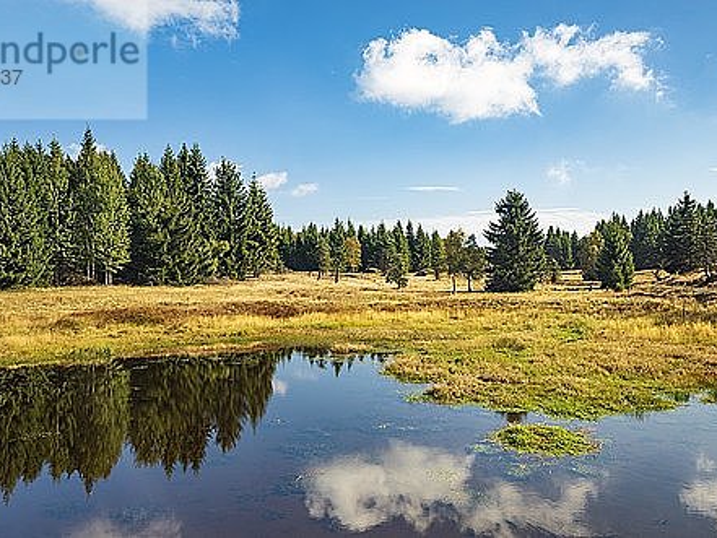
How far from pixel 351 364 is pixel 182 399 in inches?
383

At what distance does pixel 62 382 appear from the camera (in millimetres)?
25123

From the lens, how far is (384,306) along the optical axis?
51758 millimetres

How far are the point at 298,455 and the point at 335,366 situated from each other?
13.7 meters

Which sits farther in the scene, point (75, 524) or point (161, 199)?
point (161, 199)

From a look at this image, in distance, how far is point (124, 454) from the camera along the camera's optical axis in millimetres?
16777

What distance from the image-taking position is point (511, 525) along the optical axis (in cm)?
1115

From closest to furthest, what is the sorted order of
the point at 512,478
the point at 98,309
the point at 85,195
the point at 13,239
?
1. the point at 512,478
2. the point at 98,309
3. the point at 13,239
4. the point at 85,195

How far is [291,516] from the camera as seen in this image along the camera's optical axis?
12057 millimetres

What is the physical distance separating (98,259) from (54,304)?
25931mm

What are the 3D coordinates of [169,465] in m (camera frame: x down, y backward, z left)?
(5.32, -15.74, 5.07)

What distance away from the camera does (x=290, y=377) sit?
1077 inches

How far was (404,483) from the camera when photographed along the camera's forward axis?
1375 centimetres

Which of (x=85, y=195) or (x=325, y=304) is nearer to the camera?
(x=325, y=304)

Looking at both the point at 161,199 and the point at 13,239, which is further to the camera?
the point at 161,199

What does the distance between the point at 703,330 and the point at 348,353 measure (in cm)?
2010

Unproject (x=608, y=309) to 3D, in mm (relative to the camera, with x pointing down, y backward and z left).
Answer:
(3396, -46460, -20862)

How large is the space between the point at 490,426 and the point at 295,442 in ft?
20.0

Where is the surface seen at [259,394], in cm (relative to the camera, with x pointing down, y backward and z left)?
(519, -2392, 408)

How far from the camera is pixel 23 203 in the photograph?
67.3 metres

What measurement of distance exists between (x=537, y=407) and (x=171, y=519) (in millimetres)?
12187

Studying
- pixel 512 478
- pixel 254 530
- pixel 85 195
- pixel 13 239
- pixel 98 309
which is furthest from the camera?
pixel 85 195

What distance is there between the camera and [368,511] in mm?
12295
